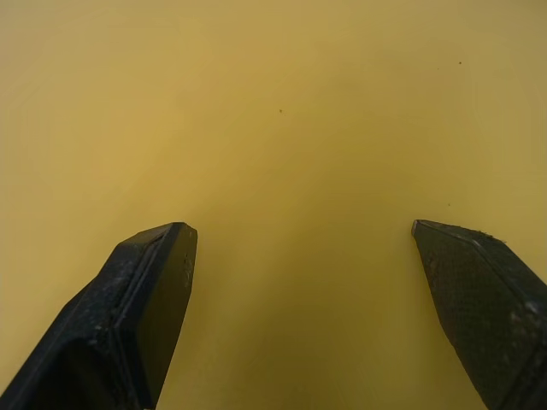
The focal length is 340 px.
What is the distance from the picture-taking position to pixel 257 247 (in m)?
0.105

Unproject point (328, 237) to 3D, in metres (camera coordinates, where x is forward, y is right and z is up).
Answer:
(0.106, 0.017, -0.010)

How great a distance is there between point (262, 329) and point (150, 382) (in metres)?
0.032

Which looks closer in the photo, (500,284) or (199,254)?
(500,284)

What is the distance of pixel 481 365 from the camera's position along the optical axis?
69 mm

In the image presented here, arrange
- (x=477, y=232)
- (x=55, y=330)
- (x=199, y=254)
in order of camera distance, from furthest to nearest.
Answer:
1. (x=199, y=254)
2. (x=477, y=232)
3. (x=55, y=330)

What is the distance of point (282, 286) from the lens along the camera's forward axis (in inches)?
3.87

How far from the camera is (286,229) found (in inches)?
4.23

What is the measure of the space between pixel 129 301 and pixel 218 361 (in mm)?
27

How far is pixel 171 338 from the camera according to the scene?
73 millimetres

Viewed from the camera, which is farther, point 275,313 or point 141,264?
point 275,313

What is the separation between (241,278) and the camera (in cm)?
9.9

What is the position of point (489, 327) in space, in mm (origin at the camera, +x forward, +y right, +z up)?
(66, 43, -24)

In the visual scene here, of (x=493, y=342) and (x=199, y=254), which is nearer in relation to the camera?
(x=493, y=342)

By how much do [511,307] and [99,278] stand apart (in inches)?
3.06

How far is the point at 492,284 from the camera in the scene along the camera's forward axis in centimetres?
6.6

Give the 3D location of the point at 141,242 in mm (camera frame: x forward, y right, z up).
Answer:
(76, -30, -8)

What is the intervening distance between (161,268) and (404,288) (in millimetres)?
69

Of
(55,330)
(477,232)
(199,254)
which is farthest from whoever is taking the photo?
(199,254)

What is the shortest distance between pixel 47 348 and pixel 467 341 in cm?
8.2

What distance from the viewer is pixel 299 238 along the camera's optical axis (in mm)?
106

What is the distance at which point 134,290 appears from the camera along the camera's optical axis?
62 millimetres

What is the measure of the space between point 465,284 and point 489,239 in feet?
0.037
